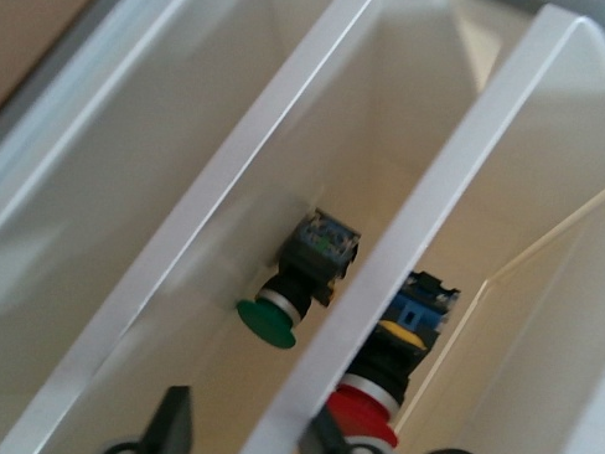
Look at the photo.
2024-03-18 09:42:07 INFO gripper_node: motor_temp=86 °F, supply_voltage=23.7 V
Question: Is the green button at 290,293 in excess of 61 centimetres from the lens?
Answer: no

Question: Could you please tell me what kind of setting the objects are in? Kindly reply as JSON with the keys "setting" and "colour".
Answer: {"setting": "container with divided compartments", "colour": "white"}

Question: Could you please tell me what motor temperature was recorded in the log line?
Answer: The recorded motor temperature was 86 °F.

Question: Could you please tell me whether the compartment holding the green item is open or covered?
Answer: The compartment is open at the top.

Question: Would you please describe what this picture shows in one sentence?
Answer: A slightly blurry close-up shows a green push button and a red push button with dark switch bodies lying in separate sections of a pale, divided container, with dark gripper parts at the bottom edge.

